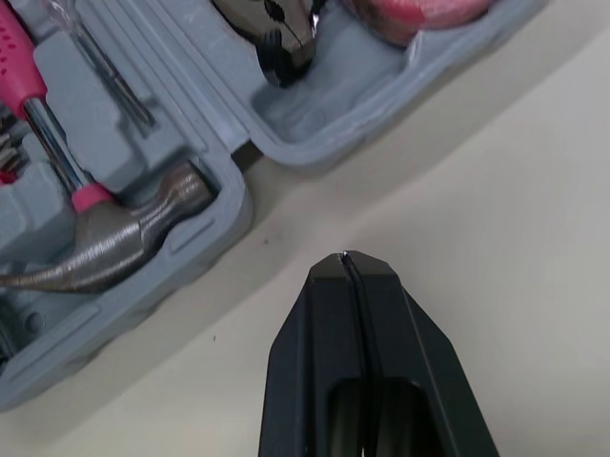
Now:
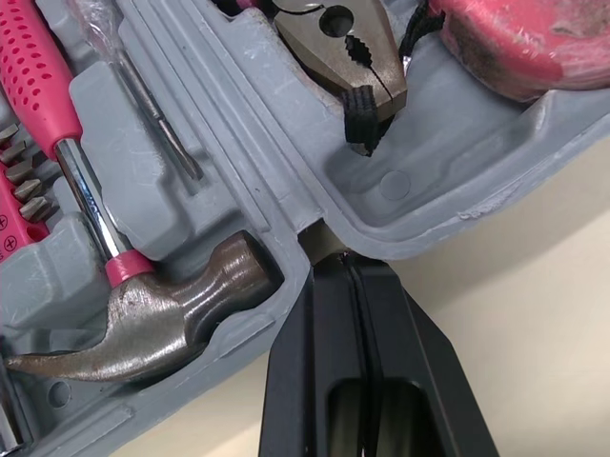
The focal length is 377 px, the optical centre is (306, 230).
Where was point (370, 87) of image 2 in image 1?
[278, 29]
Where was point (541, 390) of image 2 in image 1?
[436, 271]
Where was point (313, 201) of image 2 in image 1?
[242, 126]
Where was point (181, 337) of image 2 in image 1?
[139, 245]
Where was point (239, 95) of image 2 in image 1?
[181, 51]
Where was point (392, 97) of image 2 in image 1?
[302, 45]
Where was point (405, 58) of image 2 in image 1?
[315, 16]
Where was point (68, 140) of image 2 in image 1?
[34, 99]
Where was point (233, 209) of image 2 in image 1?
[181, 146]
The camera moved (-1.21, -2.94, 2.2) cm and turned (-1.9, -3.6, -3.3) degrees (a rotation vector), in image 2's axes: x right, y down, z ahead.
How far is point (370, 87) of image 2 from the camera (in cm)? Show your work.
Same point in image 1: (278, 29)
Lens distortion: small
With the camera's turn undone = (278, 29) rotated by (1.9, 3.6, 3.3) degrees = (314, 12)
Disparity in y = 12 − 87 = -75 px
Pixels from centre = 12 − 230 = -218 px
Depth = (focal length × move down − pixels from centre × move ahead) / disparity = (377 × (-2.94) − (-218) × 2.2) / (-75) = (-1108.38 − (-479.6)) / (-75) = -628.78 / (-75) = 8.4 cm
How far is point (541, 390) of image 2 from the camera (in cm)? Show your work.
Same point in image 1: (436, 271)
Lens distortion: small
With the camera's turn undone = (436, 271) rotated by (1.9, 3.6, 3.3) degrees = (460, 267)
Disparity in y = 267 − 390 = -123 px
Pixels from centre = 267 − 230 = 37 px
Depth = (focal length × move down − pixels from centre × move ahead) / disparity = (377 × (-2.94) − 37 × 2.2) / (-123) = (-1108.38 − 81.4) / (-123) = -1189.78 / (-123) = 9.7 cm
